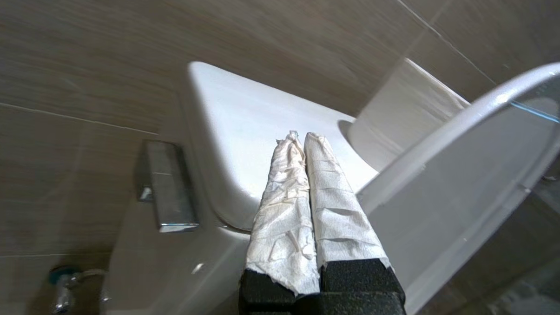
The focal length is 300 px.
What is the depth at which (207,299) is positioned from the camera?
9.32 inches

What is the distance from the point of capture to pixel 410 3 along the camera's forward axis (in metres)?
0.441

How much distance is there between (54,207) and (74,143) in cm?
12.6

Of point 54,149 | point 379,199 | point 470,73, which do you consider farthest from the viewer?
point 470,73

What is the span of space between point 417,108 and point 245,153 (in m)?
0.174

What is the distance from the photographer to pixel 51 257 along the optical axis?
0.495 m

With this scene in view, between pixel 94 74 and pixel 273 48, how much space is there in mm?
221

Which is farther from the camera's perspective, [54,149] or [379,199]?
[54,149]

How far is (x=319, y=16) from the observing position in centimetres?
40.0

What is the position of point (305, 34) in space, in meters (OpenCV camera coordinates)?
(0.034, -0.167, 0.409)

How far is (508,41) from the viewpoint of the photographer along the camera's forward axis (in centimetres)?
58.9

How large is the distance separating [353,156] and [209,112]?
0.518 feet

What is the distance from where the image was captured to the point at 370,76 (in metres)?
0.513

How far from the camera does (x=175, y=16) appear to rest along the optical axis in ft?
1.081

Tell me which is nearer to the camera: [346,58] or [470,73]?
[346,58]

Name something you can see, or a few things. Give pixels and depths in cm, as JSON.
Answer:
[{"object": "white cistern", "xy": [240, 130], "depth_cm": 22.4}, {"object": "chrome flush lever", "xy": [169, 187], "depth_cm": 20.3}]

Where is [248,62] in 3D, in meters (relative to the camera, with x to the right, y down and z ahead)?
(-0.043, -0.128, 0.405)

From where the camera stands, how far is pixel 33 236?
17.91 inches
